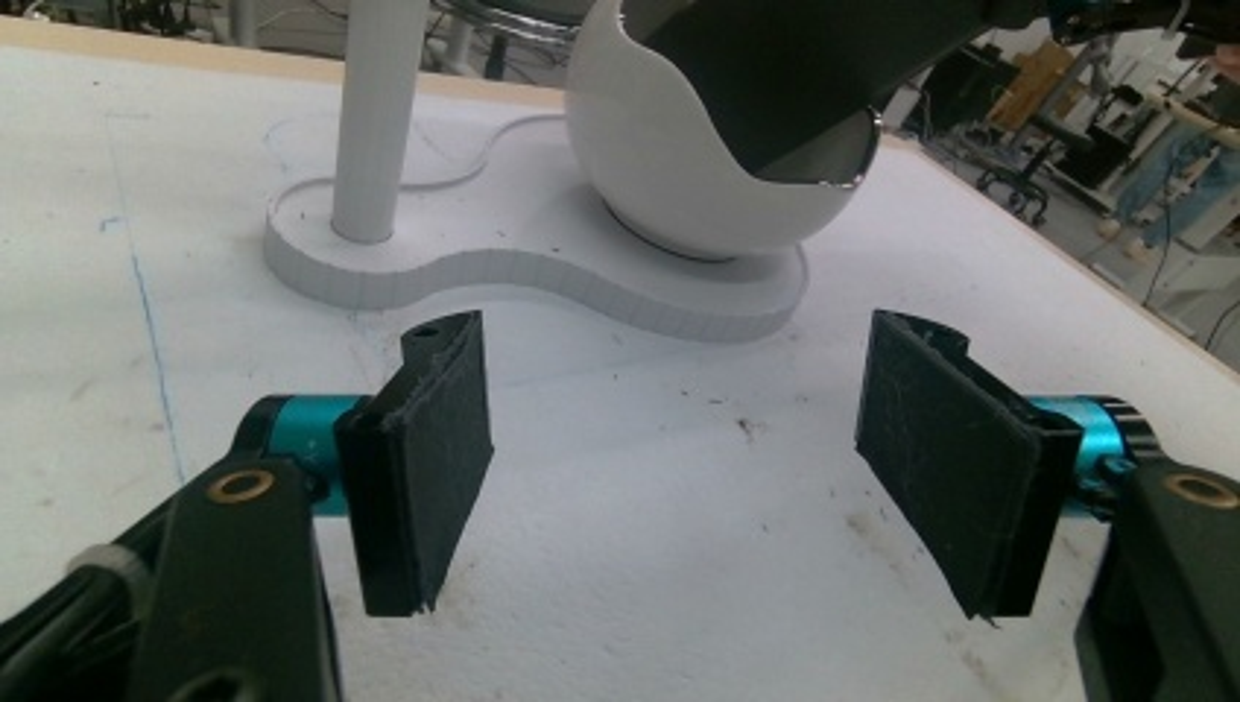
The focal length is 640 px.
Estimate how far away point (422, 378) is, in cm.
8.2
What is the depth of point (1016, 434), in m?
0.074
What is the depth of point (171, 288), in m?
0.186
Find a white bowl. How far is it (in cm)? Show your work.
Position in the image: (709, 212)
Edge pixels: (569, 92), (837, 210)
Size in pixels = √((837 − 569)² + (210 − 92)²) = 293 px
Real size ≈ 11.7 cm
Depth = focal length × real size ÷ size in pixels = 640 × 11.7 ÷ 293 = 25.6 cm
